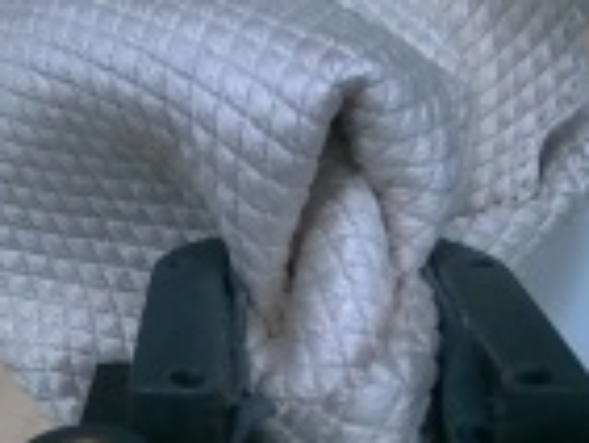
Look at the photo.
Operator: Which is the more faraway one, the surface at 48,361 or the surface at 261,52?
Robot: the surface at 48,361
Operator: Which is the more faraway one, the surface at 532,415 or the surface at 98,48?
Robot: the surface at 98,48
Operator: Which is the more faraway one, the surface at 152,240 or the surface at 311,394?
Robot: the surface at 152,240
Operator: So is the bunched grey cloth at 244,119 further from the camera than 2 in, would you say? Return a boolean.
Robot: true
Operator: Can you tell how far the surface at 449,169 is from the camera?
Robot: 4.0 in
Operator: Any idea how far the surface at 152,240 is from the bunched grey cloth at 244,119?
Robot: 1.0 in
